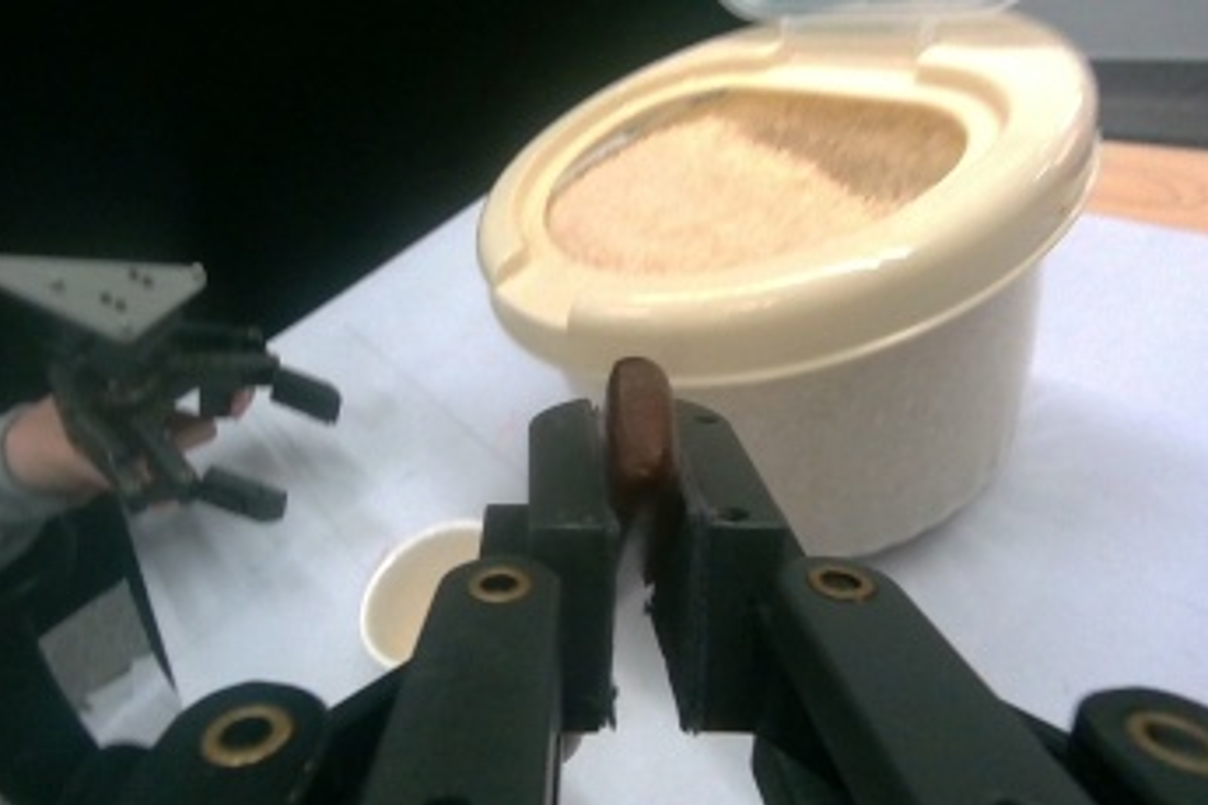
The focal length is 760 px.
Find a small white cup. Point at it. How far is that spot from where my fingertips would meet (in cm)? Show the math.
Where the fingertips would meet: at (615, 463), depth ≈ 11.2 cm
Small white cup: at (439, 547), depth ≈ 29.5 cm
Forward = object depth − fingertip depth = 29.5 − 11.2 = 18.3 cm
Right of the fingertips ≈ -5.4 cm
Down from the fingertips ≈ 4.3 cm
Distance = √(forward² + right² + down²) = √(18.3² + (-5.4)² + 4.3²) = 19.6 cm
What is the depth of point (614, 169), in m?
0.298
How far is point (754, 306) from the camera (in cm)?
19.5
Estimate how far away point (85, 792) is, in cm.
45.1
